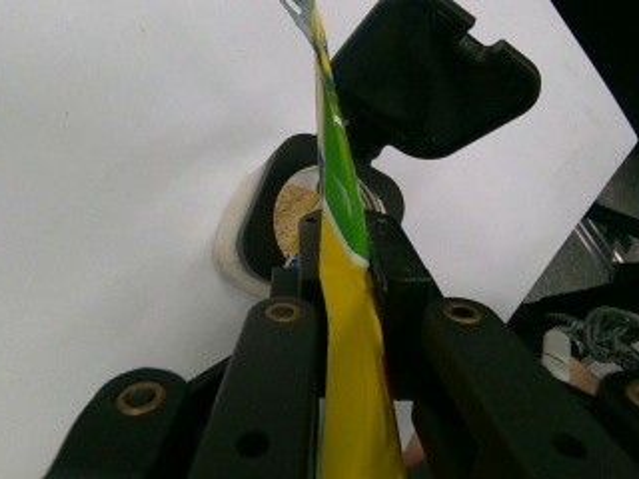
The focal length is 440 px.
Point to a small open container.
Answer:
[298,206]

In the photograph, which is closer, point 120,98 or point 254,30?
point 120,98

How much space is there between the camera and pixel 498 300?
353 millimetres

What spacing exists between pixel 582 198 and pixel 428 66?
305 mm

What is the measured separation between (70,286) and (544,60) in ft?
1.37

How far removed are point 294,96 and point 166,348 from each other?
183mm

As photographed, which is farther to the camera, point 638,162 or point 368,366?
point 638,162

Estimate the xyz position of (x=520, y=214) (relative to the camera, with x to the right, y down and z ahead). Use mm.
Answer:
(168, -21, 370)

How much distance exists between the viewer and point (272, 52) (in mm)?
293

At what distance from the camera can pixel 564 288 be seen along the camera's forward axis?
1.27 meters

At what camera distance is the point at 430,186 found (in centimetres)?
33.5

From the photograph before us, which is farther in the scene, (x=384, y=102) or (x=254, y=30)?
(x=254, y=30)

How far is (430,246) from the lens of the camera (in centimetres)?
33.1

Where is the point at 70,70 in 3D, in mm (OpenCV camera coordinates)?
(-143, -97, 241)

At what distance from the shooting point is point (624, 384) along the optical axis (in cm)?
6.4

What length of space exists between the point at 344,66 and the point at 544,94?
0.948ft

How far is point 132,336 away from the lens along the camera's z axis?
0.24m

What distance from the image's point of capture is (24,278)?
22.2 cm
